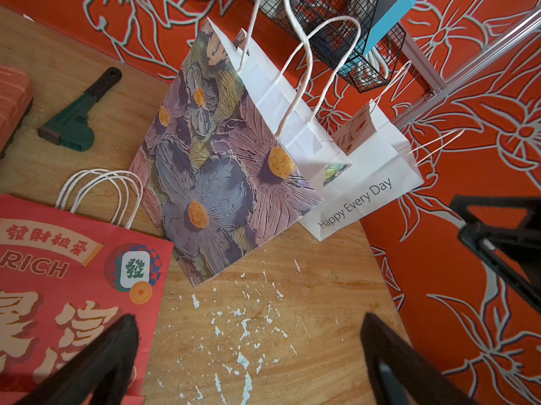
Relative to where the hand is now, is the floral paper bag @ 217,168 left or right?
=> Left.
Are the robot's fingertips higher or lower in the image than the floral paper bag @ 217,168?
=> Lower.
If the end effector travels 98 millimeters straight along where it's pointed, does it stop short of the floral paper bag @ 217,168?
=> Yes.
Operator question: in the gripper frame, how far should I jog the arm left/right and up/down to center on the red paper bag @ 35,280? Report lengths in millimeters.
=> 238 millimeters to the left and 106 millimeters down.
